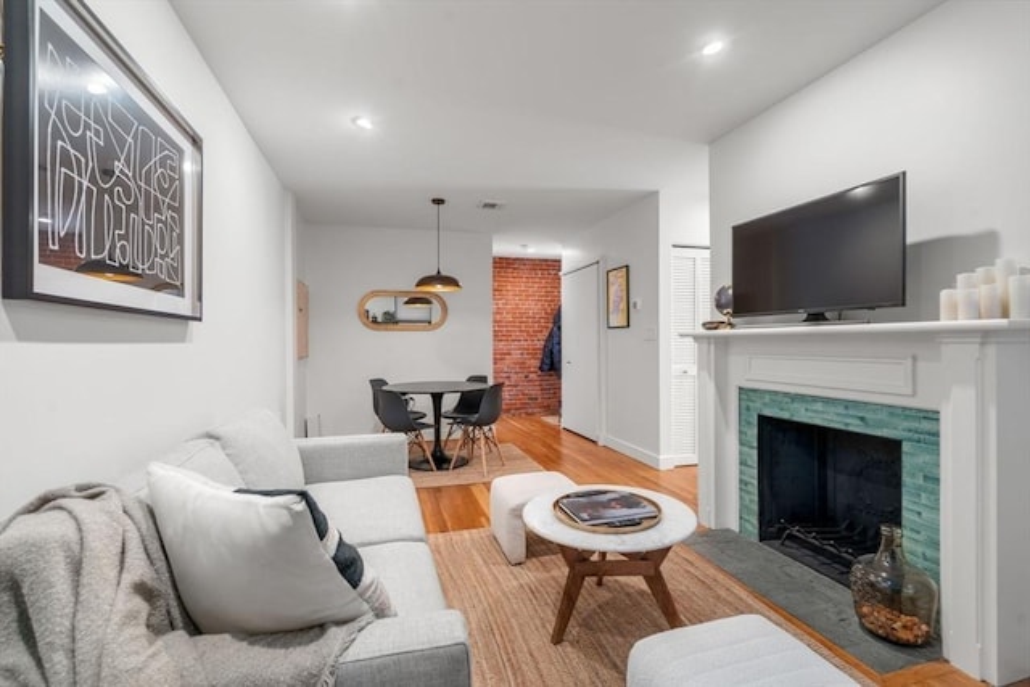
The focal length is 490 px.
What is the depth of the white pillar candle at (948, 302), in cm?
181.9
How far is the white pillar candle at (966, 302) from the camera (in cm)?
175.3
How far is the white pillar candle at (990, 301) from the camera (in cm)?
169.9
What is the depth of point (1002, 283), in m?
1.697
